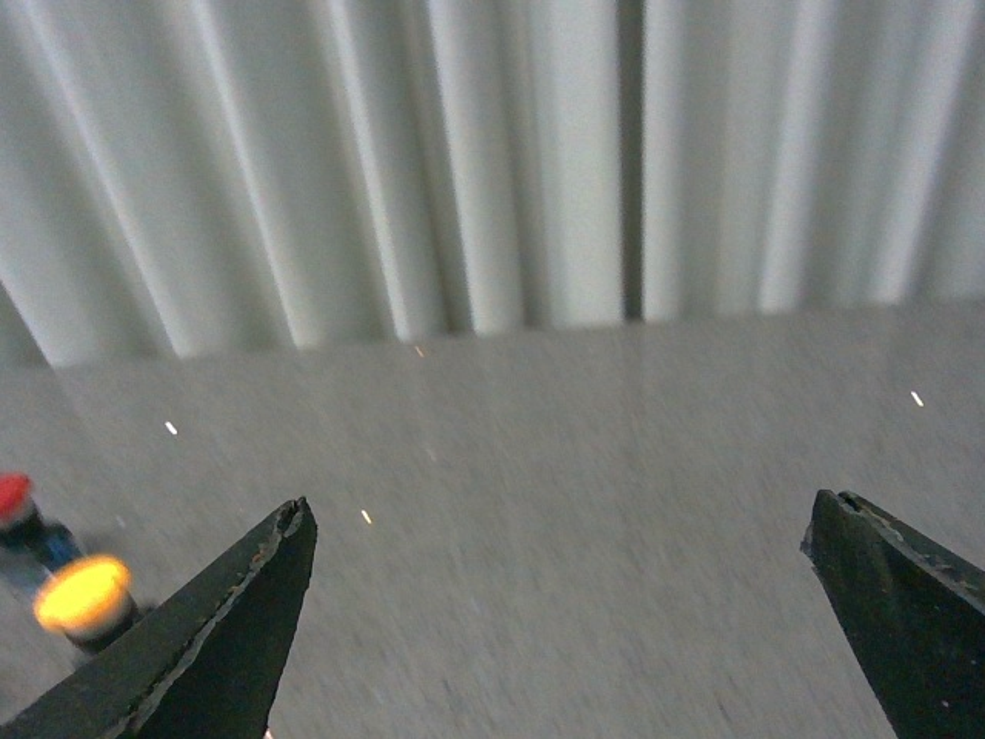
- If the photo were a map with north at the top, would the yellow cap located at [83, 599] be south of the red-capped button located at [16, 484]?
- yes
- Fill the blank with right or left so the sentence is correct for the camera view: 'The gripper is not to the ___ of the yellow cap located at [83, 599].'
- left
